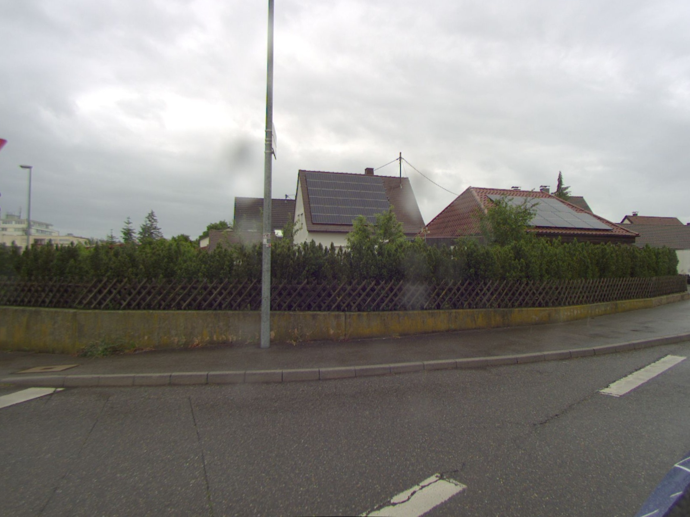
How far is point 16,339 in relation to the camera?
8.33m

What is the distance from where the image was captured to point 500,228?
14.2 metres

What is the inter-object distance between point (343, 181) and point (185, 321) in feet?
88.2

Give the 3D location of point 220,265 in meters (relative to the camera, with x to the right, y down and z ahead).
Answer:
(-2.39, 0.13, 8.19)

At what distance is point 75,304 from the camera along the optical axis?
327 inches

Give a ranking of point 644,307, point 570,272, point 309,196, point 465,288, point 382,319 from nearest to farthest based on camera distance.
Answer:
point 382,319, point 465,288, point 570,272, point 644,307, point 309,196

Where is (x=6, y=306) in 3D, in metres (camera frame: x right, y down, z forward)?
(-6.70, 0.91, 8.48)

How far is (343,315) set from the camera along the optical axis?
787 cm

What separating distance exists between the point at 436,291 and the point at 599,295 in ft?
15.8

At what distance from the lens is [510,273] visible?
9210 mm

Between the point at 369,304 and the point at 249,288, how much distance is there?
2286 mm

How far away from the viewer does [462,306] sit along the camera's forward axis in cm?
913

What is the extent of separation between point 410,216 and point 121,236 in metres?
26.2

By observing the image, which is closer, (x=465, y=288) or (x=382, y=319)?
(x=382, y=319)

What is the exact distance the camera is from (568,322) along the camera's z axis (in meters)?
9.57

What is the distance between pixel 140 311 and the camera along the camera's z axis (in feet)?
25.9

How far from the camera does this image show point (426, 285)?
8.49 m

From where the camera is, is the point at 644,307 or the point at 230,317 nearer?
the point at 230,317

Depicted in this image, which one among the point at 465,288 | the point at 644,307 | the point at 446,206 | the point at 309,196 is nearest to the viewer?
the point at 465,288

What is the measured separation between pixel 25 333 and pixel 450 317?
27.3 feet

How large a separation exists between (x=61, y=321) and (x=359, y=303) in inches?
219

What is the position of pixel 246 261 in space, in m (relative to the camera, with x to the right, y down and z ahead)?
(-1.93, 0.06, 8.42)

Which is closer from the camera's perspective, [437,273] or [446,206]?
[437,273]
